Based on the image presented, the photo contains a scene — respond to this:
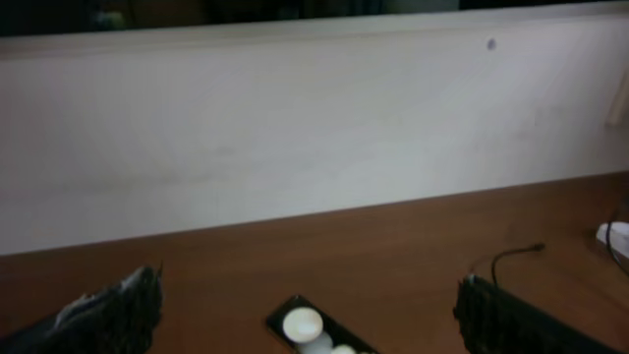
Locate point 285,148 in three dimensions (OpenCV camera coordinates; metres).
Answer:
(-0.059, -0.057, 0.636)

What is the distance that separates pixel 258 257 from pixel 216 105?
0.948ft

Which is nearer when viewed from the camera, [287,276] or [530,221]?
[287,276]

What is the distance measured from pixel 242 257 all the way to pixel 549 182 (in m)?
0.761

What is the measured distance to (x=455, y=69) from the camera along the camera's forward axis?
62.2 cm

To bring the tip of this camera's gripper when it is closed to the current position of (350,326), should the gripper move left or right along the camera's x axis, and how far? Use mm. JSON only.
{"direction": "right", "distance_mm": 51}

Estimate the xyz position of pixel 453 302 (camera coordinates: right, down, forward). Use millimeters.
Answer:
(211, 190, 483)

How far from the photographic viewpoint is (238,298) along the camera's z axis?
0.512 m

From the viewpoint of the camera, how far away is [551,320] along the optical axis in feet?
0.221

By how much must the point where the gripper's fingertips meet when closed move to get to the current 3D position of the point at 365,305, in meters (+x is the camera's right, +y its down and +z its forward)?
(0.078, 0.162, 0.393)

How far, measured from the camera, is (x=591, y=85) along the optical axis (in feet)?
2.267

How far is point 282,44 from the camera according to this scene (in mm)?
549

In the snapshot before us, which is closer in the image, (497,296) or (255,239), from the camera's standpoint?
(497,296)

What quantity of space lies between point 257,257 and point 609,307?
0.559 m

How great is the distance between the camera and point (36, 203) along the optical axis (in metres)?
0.598

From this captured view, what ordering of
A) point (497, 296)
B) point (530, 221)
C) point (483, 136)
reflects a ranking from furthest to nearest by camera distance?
point (483, 136), point (530, 221), point (497, 296)

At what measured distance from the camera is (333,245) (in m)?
0.618

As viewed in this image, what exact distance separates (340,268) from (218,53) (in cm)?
42.4

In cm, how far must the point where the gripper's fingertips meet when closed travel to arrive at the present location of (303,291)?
44.9

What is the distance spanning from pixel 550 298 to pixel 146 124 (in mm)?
723

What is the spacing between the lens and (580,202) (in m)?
0.708

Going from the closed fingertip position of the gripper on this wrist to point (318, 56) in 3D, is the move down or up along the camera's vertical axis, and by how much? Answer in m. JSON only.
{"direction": "up", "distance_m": 0.249}

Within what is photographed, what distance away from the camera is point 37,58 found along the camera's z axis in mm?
498

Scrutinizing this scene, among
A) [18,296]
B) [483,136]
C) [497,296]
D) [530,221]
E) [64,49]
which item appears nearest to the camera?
[497,296]

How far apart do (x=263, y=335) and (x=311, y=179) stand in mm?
323

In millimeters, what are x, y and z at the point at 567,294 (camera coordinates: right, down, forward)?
(389, 180, 486)

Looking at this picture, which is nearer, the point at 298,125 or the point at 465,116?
the point at 298,125
